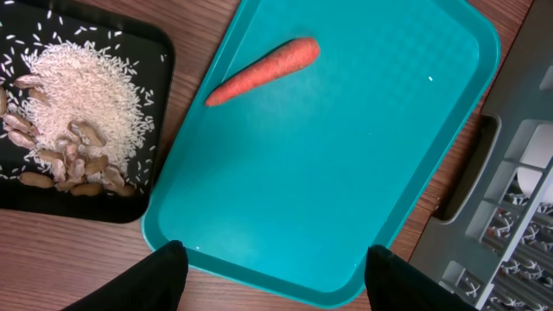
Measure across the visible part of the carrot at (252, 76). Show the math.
Actual size ≈ 12.6 cm
Edges: (205, 100), (317, 44)
Apparent size = √((317 − 205)² + (100 − 44)²) = 125 px
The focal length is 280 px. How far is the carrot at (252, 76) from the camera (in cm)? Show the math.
Depth = focal length × actual size ÷ apparent size = 280 × 12.6 ÷ 125 = 28.2 cm
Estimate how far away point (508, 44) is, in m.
0.357
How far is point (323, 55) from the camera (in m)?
0.307
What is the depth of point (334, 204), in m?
0.358
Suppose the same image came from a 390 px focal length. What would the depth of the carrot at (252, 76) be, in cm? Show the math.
Depth = focal length × actual size ÷ apparent size = 390 × 12.6 ÷ 125 = 39.3 cm
